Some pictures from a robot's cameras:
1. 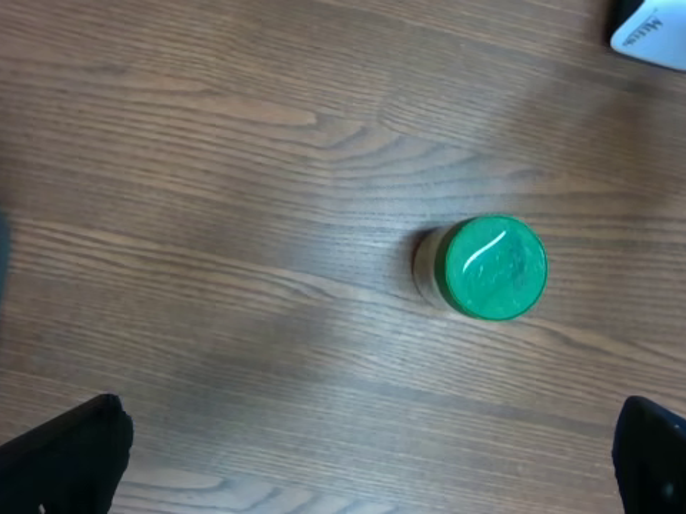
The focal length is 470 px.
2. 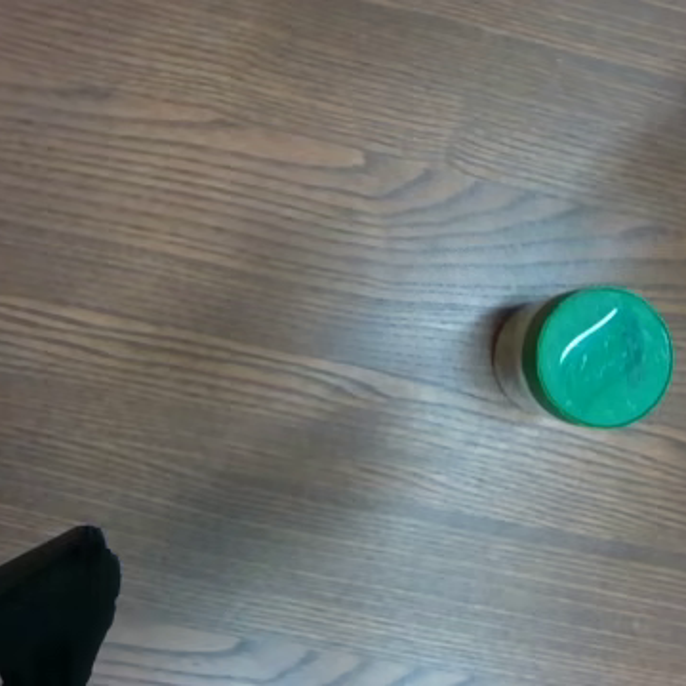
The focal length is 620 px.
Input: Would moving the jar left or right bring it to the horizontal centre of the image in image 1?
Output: left
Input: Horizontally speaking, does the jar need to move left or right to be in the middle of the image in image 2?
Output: left
